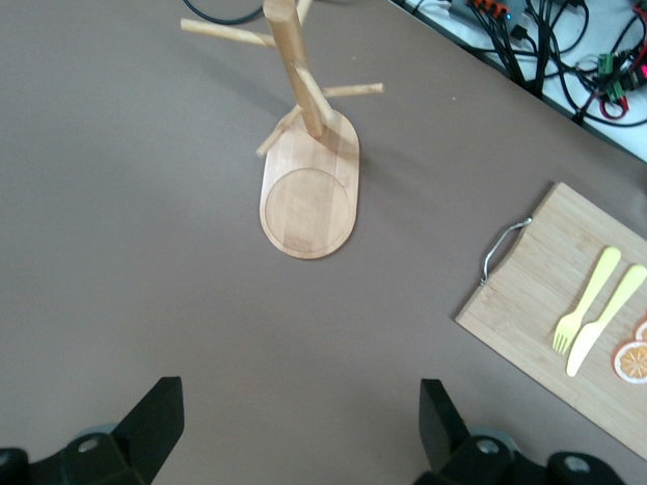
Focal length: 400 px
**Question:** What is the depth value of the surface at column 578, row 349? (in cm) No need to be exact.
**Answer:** 53 centimeters

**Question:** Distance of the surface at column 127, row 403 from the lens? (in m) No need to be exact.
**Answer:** 0.59 meters

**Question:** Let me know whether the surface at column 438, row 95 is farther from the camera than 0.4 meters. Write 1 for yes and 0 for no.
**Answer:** 1

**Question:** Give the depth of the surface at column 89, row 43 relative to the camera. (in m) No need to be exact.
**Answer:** 0.61 meters

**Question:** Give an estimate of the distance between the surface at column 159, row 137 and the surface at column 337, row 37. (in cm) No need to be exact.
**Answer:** 30 centimeters

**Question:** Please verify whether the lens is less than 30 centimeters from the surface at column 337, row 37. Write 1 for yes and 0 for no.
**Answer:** 0

